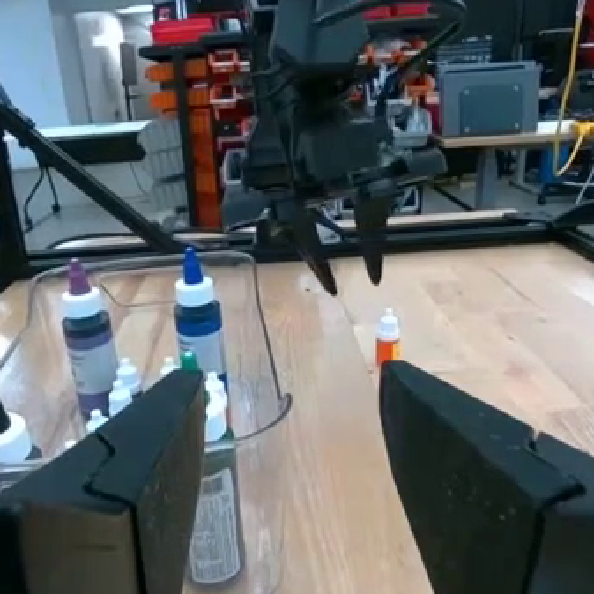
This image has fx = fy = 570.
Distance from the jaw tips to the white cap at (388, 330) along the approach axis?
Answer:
Approximately 33.1 cm.
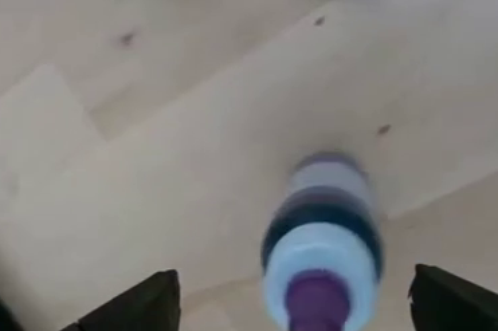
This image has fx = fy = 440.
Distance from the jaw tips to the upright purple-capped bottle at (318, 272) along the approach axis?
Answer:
Approximately 0.6 cm.
